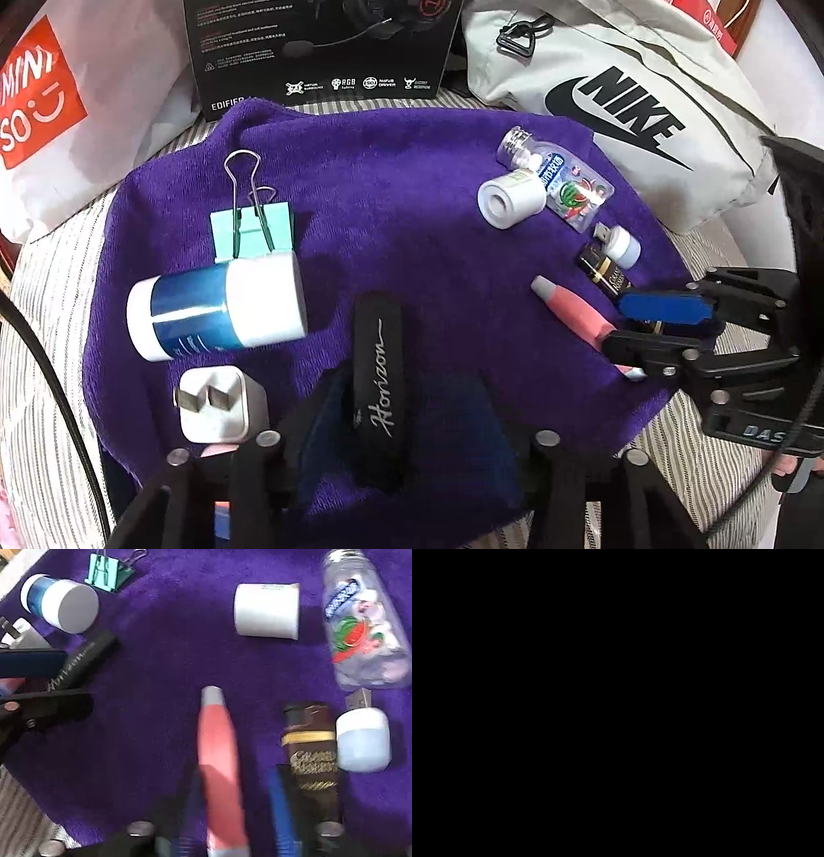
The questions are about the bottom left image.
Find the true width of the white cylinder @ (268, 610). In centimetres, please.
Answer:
The white cylinder @ (268, 610) has a width of 3.3 centimetres.
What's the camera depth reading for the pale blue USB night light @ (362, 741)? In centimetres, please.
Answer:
The pale blue USB night light @ (362, 741) sits 10.8 centimetres from the camera.
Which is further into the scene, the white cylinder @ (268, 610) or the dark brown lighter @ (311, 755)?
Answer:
Ranking the white cylinder @ (268, 610) and the dark brown lighter @ (311, 755) by depth, the farther comes out as the white cylinder.
